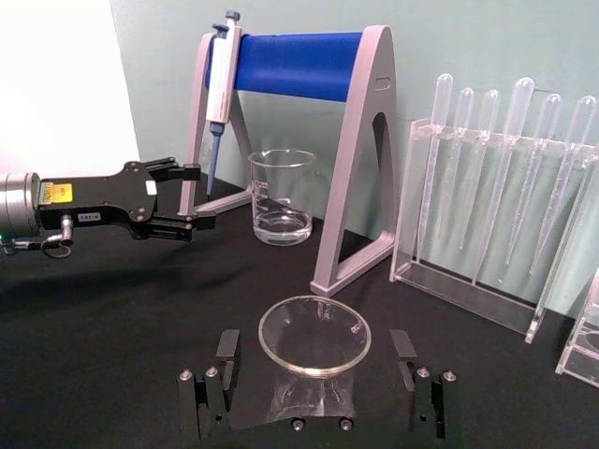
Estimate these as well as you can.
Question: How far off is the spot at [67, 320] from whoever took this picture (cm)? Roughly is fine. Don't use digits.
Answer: thirty-seven centimetres

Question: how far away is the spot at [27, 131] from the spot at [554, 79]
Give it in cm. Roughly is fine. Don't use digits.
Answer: one hundred two centimetres

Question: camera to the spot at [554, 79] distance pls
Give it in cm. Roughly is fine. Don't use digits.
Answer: thirty-three centimetres

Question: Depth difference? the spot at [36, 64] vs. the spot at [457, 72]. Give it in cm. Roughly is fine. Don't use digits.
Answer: forty-four centimetres

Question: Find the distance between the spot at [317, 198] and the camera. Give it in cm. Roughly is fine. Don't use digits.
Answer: sixty centimetres

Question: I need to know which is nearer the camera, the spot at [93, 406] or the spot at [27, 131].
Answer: the spot at [93, 406]

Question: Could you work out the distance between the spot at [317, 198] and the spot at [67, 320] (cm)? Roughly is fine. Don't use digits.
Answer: thirty-eight centimetres

